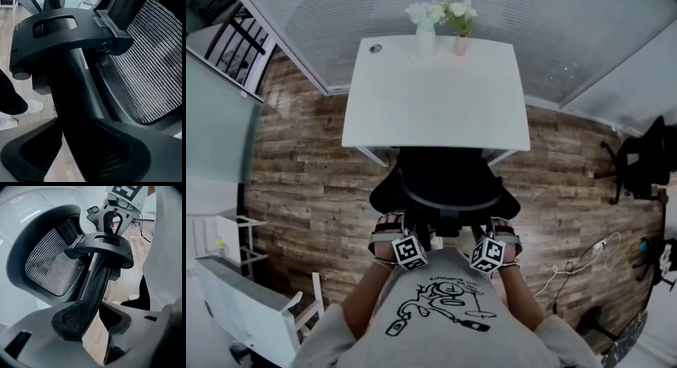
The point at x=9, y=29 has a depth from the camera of 87.3 cm.
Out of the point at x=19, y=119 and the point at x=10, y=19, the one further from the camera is the point at x=10, y=19.
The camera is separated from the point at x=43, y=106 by 87.5 cm.
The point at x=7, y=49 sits 80.6 cm from the camera.
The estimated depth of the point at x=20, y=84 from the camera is 81.8 cm.
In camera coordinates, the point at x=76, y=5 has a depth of 150.2 cm.
